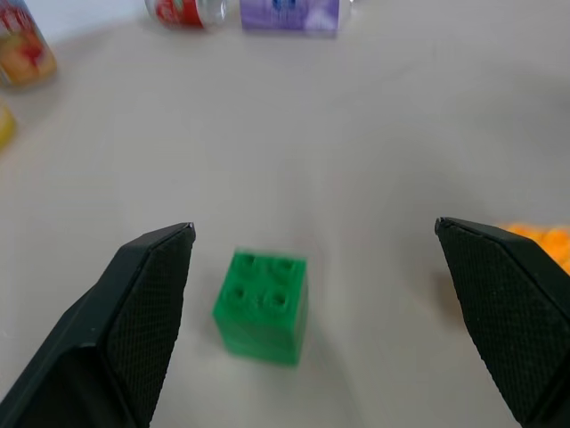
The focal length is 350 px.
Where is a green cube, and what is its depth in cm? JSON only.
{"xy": [263, 307], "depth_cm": 13.2}
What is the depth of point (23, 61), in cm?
32.4
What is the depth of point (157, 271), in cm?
7.4
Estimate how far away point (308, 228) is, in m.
0.198
